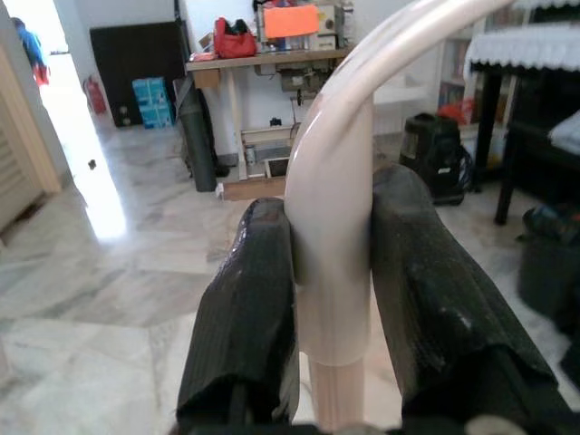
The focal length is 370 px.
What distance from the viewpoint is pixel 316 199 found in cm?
7.9

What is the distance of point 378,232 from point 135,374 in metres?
1.150

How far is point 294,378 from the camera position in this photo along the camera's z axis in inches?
2.95

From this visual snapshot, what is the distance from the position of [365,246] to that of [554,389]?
0.147ft

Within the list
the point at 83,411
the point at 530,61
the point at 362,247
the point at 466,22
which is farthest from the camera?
the point at 530,61

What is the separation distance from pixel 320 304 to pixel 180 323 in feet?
3.979

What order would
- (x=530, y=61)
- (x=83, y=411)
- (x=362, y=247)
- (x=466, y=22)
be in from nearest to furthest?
1. (x=466, y=22)
2. (x=362, y=247)
3. (x=83, y=411)
4. (x=530, y=61)

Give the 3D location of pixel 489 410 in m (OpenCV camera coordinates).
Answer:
(0.038, 0.037, 0.068)

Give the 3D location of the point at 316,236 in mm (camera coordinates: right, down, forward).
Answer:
(6, 6, 82)

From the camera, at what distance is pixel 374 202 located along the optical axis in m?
0.085

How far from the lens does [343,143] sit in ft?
0.252

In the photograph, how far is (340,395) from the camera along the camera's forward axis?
4.64 inches

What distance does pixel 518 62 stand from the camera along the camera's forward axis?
145.3cm

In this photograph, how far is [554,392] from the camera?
0.227 ft

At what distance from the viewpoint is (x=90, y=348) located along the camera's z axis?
1129 mm

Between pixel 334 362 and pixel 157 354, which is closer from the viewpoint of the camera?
pixel 334 362

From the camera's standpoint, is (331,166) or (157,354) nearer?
(331,166)

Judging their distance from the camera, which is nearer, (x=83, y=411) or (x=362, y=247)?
(x=362, y=247)

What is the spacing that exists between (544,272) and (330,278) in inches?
47.17

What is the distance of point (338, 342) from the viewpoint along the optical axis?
10.1 centimetres

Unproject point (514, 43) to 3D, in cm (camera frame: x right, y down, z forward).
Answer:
(89.9, -66.9, 146.5)

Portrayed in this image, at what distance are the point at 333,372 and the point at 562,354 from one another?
3.816 ft
